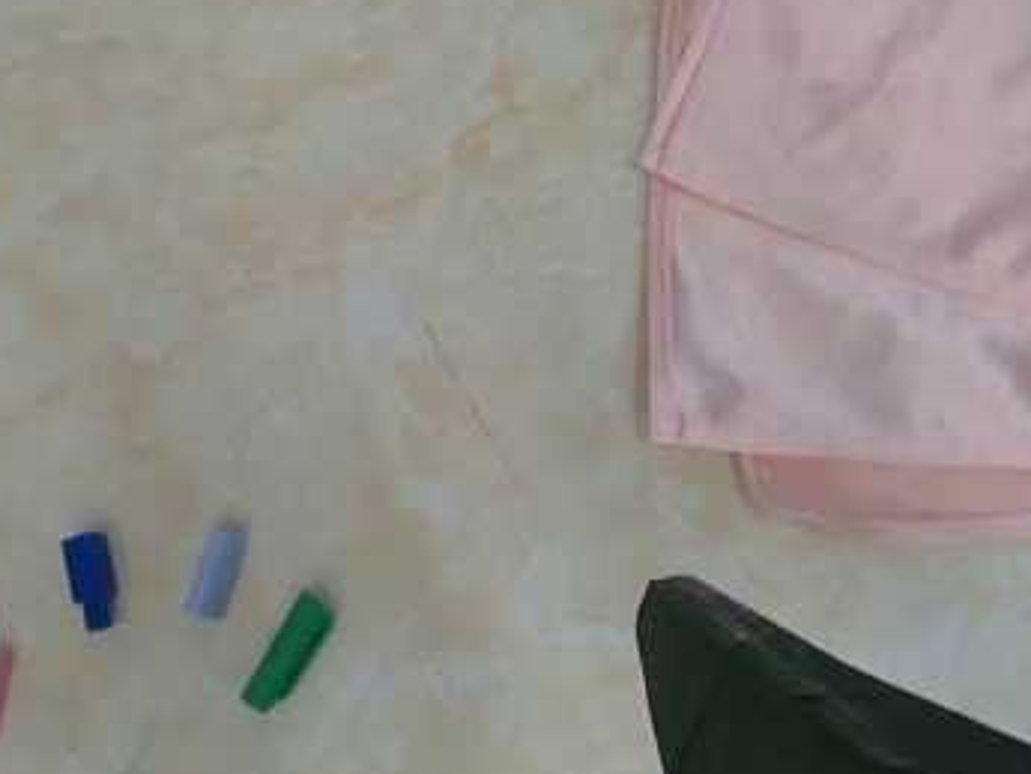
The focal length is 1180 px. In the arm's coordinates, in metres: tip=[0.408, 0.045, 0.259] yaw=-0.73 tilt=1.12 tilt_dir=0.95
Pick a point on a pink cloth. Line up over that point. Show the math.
Pink cloth: at (975, 153)
Where the gripper would land: (487, 680)
Offset right in the picture ~ 0.161 m
Offset up in the picture ~ 0.164 m
Picture right, in the arm's axes = (cos(yaw), sin(yaw)) = (cos(-0.73), sin(-0.73)) = (0.745, -0.667)
Picture up, in the arm's axes = (-sin(yaw), cos(yaw)) = (0.667, 0.745)
Move = offset right * picture right + offset up * picture up = 0.161 * (0.745, -0.667) + 0.164 * (0.667, 0.745) = (0.229, 0.015) m
New position = tip + move = (0.408, 0.045) + (0.229, 0.015) = (0.637, 0.060) m
Distance to move = sqrt(0.229**2 + 0.015**2) = 0.229 m
Lined up before moving (within 0.02 m)? 0.229 >= 0.02, so no
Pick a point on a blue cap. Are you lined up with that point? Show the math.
Blue cap: at (222, 554)
Where the gripper would land: (487, 680)
Offset right in the picture ~ -0.088 m
Offset up in the picture ~ 0.041 m
Picture right, in the arm's axes = (cos(yaw), sin(yaw)) = (cos(-0.73), sin(-0.73)) = (0.745, -0.667)
Picture up, in the arm's axes = (-sin(yaw), cos(yaw)) = (0.667, 0.745)
Move = offset right * picture right + offset up * picture up = -0.088 * (0.745, -0.667) + 0.041 * (0.667, 0.745) = (-0.038, 0.089) m
New position = tip + move = (0.408, 0.045) + (-0.038, 0.089) = (0.370, 0.134) m
Distance to move = sqrt((-0.038)**2 + 0.089**2) = 0.097 m
Lined up (within 0.02 m)? 0.097 >= 0.02, so no
